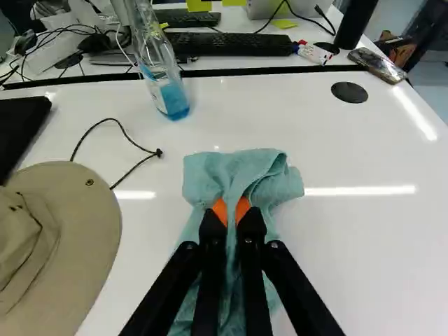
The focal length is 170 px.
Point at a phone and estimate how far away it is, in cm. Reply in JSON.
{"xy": [378, 64], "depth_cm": 47.0}
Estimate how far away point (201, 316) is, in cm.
8.1
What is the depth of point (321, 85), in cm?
44.5
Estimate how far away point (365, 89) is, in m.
0.435
